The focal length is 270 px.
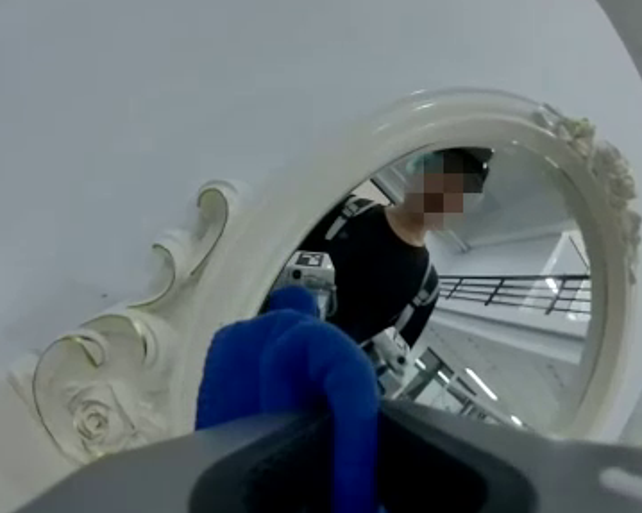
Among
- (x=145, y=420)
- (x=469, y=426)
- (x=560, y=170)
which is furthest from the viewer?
(x=560, y=170)

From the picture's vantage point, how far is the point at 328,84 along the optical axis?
24.9 centimetres

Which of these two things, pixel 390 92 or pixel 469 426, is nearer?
pixel 469 426

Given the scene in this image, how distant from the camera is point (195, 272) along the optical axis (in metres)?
0.21

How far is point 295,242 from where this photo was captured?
0.24m

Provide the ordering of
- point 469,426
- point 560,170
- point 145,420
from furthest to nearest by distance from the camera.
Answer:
point 560,170 > point 145,420 > point 469,426

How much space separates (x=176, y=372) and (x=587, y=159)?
0.54 meters

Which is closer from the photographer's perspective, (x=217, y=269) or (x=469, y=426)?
(x=469, y=426)

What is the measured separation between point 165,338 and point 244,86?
24.5 cm

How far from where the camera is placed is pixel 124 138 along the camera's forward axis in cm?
22.3

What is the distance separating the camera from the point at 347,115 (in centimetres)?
24.4

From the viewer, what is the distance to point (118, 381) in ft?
0.67

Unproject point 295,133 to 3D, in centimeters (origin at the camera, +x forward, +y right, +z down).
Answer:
(23.8, -2.4, -11.4)

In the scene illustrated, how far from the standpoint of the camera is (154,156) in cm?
22.6

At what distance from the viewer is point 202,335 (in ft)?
0.70

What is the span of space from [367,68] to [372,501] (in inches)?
13.67

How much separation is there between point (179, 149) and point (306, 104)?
12.6cm

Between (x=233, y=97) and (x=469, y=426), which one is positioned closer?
(x=469, y=426)

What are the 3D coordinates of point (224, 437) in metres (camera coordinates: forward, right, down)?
(0.067, -0.028, 0.051)

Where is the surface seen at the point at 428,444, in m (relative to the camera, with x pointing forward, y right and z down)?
(0.063, 0.030, 0.054)

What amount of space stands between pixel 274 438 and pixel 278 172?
0.20m

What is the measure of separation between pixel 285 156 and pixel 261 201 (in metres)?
0.05

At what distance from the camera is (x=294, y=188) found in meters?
0.23
